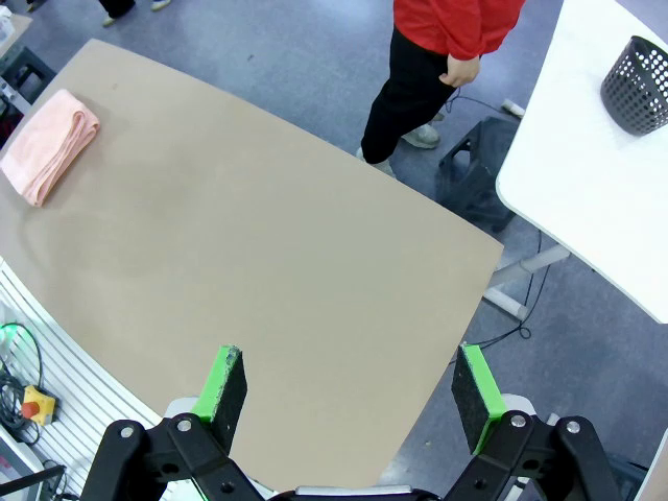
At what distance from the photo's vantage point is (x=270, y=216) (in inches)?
26.77

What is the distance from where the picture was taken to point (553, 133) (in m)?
0.754

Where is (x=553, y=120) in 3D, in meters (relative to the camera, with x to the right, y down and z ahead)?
(0.525, -0.330, 0.763)

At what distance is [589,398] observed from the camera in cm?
149.4

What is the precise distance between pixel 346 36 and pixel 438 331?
182.9cm

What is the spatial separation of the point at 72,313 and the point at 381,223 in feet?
2.096

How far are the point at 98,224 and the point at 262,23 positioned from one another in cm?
176.2

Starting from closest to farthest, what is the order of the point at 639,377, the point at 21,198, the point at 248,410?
the point at 248,410 → the point at 21,198 → the point at 639,377

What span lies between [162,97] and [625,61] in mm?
1117

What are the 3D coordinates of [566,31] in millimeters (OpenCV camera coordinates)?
(706, -691, 852)

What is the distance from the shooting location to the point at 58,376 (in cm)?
72.2

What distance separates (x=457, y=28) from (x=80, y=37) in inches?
102.00

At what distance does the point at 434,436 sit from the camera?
1473mm

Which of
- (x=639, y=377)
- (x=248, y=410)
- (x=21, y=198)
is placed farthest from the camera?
(x=639, y=377)

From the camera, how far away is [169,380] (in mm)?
606

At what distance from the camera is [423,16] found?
28.37 inches

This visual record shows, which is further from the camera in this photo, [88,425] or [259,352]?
[88,425]

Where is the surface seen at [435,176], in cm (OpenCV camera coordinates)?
(47.5, -38.2, 172.3)

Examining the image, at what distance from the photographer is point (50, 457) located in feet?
2.204

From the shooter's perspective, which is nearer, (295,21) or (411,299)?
(411,299)

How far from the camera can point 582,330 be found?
1569mm

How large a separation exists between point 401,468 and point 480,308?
0.787 metres

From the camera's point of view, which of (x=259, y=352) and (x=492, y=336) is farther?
(x=492, y=336)
